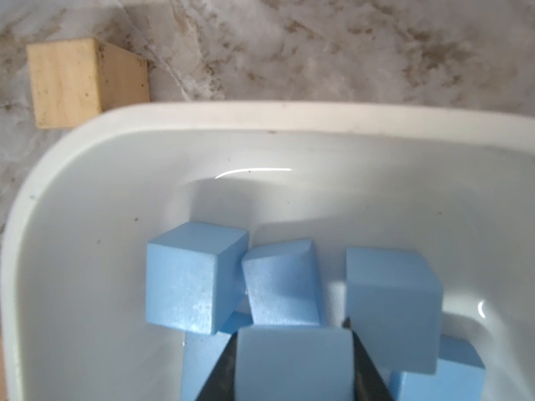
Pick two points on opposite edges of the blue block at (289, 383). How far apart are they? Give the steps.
Physical span ~ 2.9 cm
Edges: (234, 383), (353, 383)
Span in pixels = 353 - 234 = 119 px
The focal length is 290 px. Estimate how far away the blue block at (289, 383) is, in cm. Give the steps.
Distance from the camera = focal length * physical span / span in pixels = 290 * 2.9 / 119 = 7.1 cm
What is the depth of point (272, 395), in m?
0.069
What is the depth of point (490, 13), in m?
0.106
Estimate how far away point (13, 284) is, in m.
0.075
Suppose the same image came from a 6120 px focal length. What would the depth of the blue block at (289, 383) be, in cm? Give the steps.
Distance from the camera = focal length * physical span / span in pixels = 6120 * 2.9 / 119 = 149.1 cm
